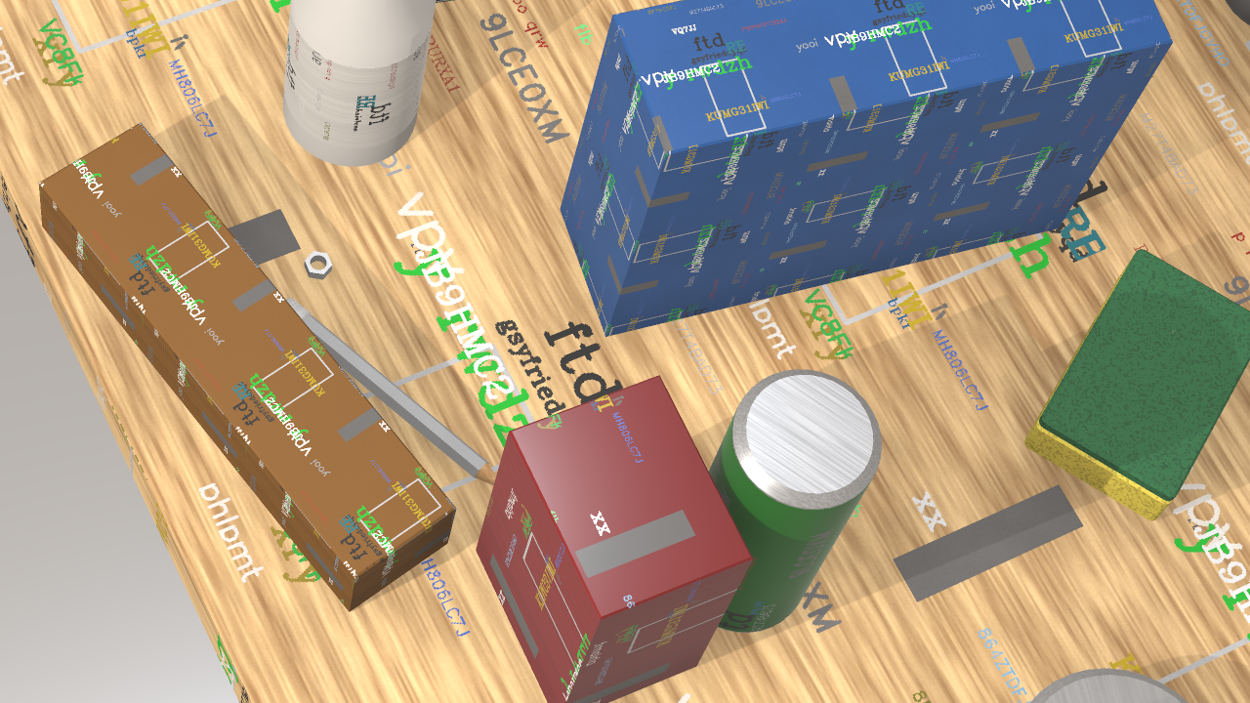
Q1. I need to know which of the nut at pixel (318, 258) and the can at pixel (792, 484) is farther from the camera.
A1. nut

Q2. I need to know which of point (339, 503) and point (1205, 133) is farther from the camera.
A2. point (1205, 133)

Q3. From this vantage point, how far off is point (889, 127)? Use cm. Leave out the unit.
A3. 102.5

Q4. If I'm looking through this camera, how far away is the pencil at pixel (397, 399)? Use cm. Leave out the unit.
A4. 108.3

Q5. What's the camera's distance to the sponge at pixel (1145, 386)? Use cm. Leave out the unit.
A5. 111.4

Q6. How far from the camera would you say point (389, 468) is? Use cm. Leave out the unit.
A6. 103.9

Q7. What's the distance from my viewpoint to point (1117, 577)? Use cm. Leave out the unit.
A7. 110.6

